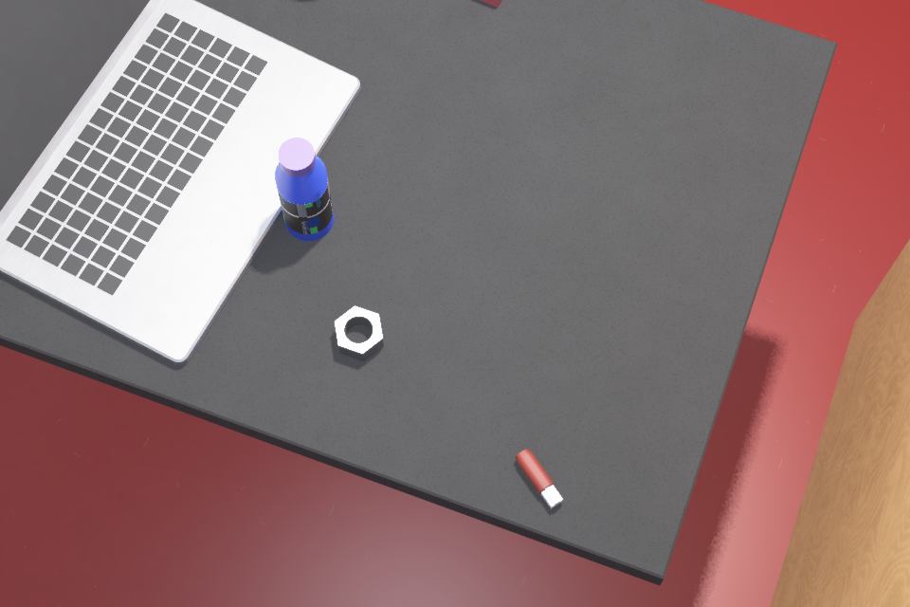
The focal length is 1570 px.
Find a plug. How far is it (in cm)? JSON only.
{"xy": [538, 477], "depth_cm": 130.0}
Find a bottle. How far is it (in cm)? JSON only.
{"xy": [303, 191], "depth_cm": 130.7}
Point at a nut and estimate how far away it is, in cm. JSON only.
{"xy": [354, 320], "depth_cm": 135.4}
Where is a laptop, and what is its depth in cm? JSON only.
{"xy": [147, 156], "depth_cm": 141.1}
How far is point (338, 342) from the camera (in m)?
1.34
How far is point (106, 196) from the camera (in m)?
1.40
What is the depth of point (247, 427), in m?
1.33
